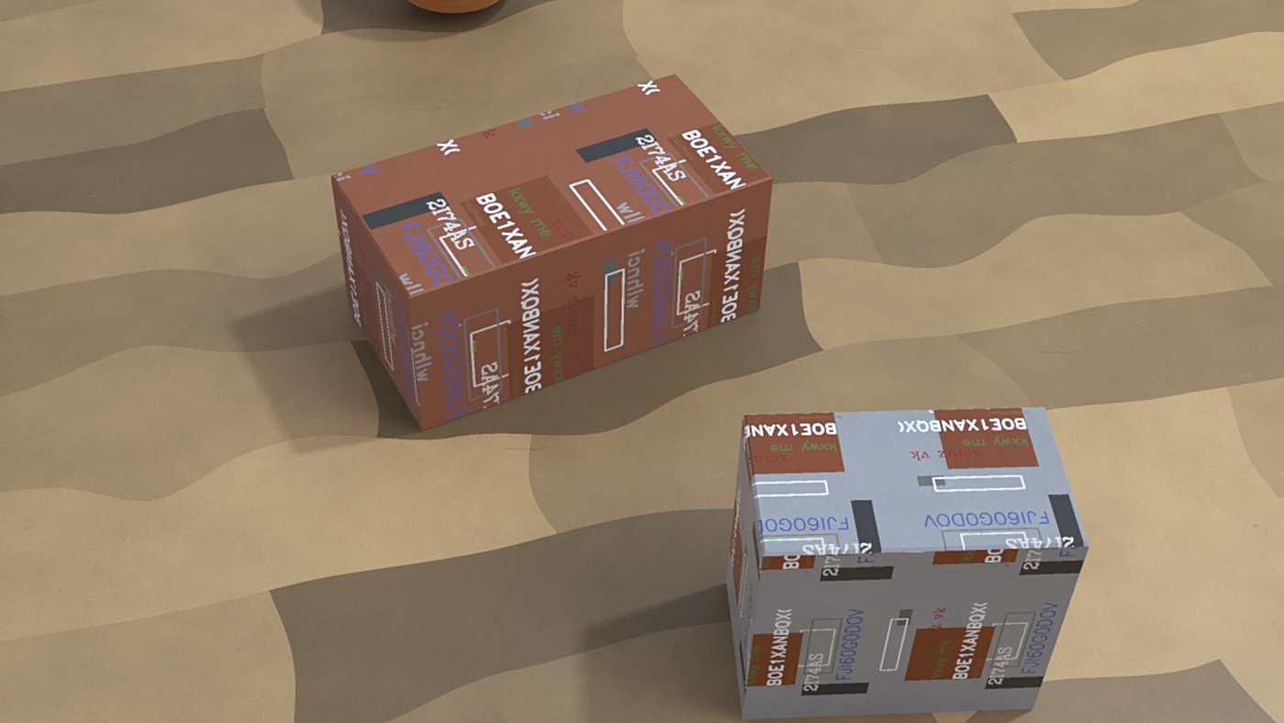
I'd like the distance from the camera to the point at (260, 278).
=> ~24.7 in
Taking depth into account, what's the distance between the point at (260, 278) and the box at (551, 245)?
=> ~5.5 in
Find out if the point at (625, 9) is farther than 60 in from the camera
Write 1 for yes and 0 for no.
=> 0
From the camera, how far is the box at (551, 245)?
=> ~21.6 in
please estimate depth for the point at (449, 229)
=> ~21.7 in
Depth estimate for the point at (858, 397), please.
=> ~23.2 in
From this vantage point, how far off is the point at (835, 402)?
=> ~23.2 in
